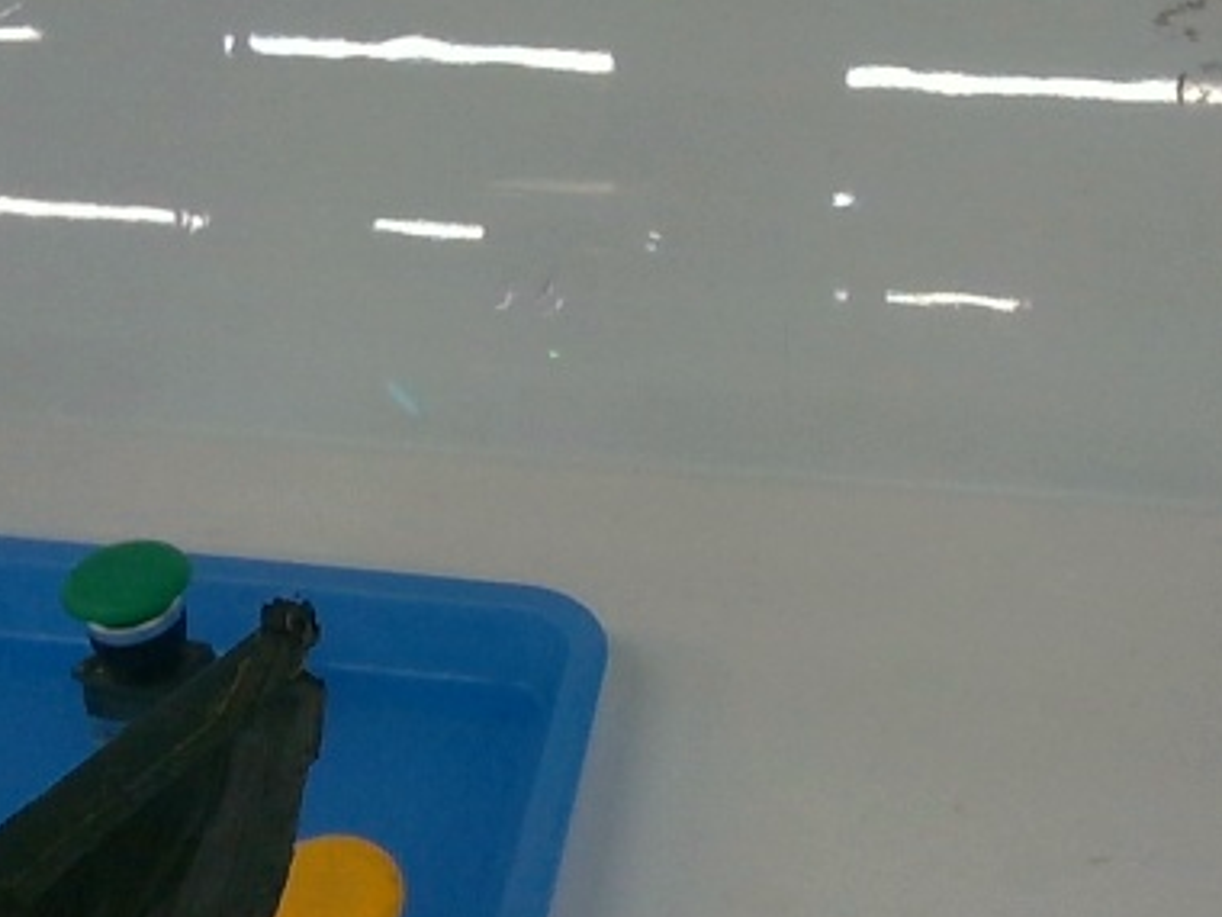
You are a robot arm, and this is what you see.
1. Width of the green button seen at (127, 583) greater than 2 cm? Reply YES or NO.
YES
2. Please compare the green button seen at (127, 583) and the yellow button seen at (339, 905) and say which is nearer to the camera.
the yellow button
